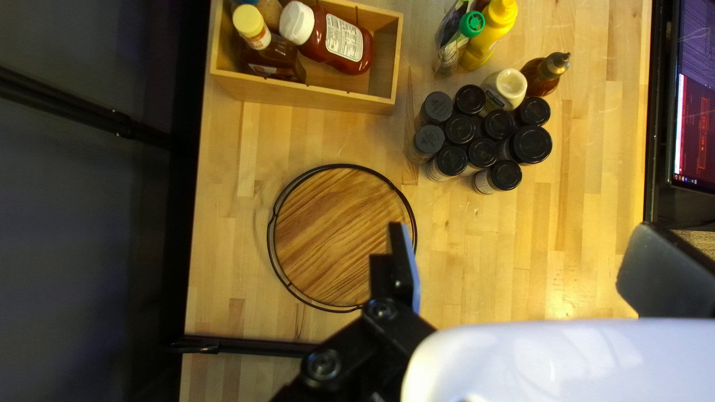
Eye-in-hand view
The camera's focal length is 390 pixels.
estimated depth of the point at <628, 335> (centimeters): 7.7
estimated depth of the point at <644, 287> (centimeters): 13.9
estimated depth of the point at <360, 150> (centimeters): 67.5
estimated depth of the point at <391, 383> (centimeters): 10.8
